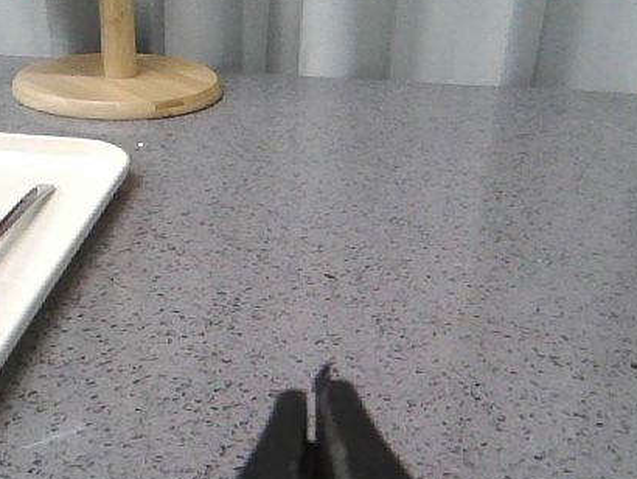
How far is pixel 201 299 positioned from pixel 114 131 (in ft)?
0.710

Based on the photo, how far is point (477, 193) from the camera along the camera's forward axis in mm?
433

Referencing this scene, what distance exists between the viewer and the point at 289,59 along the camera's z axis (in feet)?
2.143

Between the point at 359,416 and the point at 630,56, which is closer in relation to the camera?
the point at 359,416

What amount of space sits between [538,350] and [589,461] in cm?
5.9

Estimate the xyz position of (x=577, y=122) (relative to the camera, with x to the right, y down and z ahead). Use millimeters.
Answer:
(191, -87, 572)

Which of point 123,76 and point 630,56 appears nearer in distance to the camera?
point 123,76

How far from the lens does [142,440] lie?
0.774ft

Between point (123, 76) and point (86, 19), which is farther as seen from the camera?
point (86, 19)

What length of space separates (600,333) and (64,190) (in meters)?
0.268

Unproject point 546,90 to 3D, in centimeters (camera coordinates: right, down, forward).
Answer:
(19.2, -12.5, 65.1)

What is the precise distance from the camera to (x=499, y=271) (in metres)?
0.351

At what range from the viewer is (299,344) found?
0.288 meters

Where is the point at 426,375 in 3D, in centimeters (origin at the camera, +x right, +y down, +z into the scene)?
(3.9, 4.9, 27.6)

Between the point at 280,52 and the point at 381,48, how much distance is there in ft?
0.283

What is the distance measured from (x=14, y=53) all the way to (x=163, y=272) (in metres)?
0.416

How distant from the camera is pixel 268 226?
0.379 meters

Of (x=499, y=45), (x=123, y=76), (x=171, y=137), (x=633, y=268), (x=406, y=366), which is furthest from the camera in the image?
(x=499, y=45)

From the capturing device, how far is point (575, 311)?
1.064ft

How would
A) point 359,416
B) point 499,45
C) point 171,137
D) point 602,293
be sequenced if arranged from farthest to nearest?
point 499,45, point 171,137, point 602,293, point 359,416

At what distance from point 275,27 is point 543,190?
0.300m

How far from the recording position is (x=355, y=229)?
382 millimetres

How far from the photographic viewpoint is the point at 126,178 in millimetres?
424
